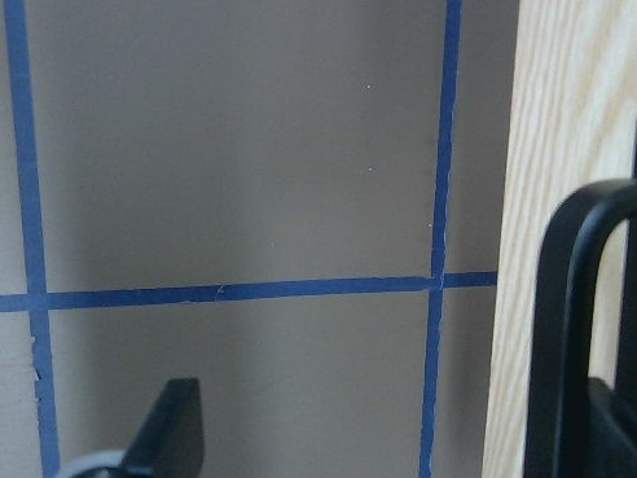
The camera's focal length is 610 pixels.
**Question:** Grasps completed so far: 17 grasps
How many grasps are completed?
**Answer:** 17 grasps have been completed.

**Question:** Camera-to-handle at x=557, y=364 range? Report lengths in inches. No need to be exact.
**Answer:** Roughly 5 inches

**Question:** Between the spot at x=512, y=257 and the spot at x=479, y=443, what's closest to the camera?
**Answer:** The spot at x=512, y=257

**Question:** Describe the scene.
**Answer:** A grey surface is divided into rectangles by dark blue lines. On the right is a pale wooden strip with a rounded black object in front of it. Blurry dark and pale shapes sit at the bottom left.

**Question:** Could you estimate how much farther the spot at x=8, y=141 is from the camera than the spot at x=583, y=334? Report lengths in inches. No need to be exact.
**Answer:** Roughly 8 inches

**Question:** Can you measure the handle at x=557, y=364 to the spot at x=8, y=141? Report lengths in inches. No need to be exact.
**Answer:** Roughly 12 inches

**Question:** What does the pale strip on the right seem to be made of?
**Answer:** It seems to be made of light-coloured wood with visible grain.

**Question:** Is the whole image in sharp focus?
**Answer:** No, the nearest objects are blurry.

